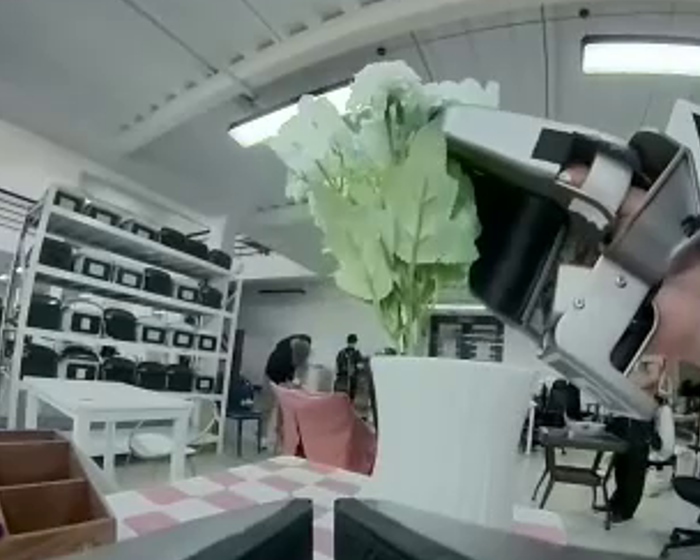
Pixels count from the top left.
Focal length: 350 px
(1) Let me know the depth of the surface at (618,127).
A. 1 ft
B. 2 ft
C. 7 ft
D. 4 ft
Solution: C
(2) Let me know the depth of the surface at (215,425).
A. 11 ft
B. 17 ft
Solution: A
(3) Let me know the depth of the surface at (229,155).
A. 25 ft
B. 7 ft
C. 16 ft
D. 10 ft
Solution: D
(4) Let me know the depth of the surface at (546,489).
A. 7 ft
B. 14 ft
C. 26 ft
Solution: A
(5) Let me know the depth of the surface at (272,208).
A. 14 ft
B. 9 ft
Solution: A
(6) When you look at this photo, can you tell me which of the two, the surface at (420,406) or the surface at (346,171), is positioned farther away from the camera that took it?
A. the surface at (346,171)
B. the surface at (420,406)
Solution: A
